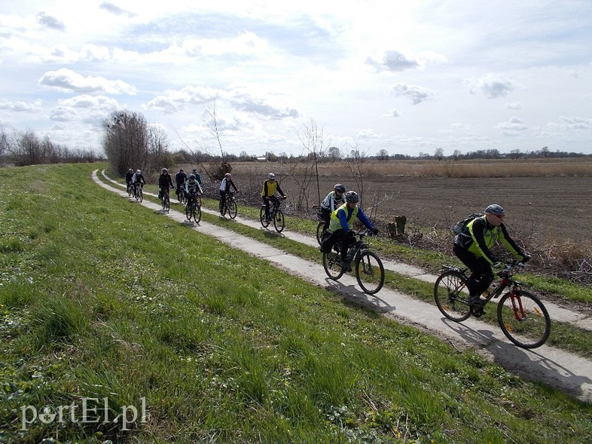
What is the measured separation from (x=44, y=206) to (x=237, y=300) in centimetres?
870

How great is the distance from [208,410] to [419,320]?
4.34 m

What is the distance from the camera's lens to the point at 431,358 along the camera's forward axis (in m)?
4.70

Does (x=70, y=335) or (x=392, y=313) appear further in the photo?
(x=392, y=313)

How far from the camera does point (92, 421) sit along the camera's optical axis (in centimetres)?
252

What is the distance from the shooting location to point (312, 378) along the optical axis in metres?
3.29

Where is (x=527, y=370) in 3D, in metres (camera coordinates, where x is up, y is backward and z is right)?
(-1.80, -4.68, 2.80)

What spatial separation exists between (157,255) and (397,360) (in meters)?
5.15

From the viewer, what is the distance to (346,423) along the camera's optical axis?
287 centimetres

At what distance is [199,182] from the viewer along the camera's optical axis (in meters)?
17.9

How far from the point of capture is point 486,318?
20.6 ft

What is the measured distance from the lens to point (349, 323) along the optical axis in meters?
5.83

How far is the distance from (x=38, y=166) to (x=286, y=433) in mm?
50963

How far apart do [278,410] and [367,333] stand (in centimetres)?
280

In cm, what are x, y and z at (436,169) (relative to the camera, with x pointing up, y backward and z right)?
(712, -5300, 1925)

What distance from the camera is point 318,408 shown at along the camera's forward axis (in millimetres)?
2965

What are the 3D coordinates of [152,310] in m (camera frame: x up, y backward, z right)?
(-0.99, -4.36, -1.62)

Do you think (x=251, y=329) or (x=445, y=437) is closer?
(x=445, y=437)

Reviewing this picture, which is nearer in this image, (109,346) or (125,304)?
(109,346)

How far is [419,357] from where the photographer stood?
15.5ft

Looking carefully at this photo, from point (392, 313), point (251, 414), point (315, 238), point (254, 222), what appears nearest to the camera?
point (251, 414)

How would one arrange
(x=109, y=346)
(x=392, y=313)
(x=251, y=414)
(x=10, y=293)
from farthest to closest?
(x=392, y=313) > (x=10, y=293) > (x=109, y=346) > (x=251, y=414)

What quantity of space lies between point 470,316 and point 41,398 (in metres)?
5.90
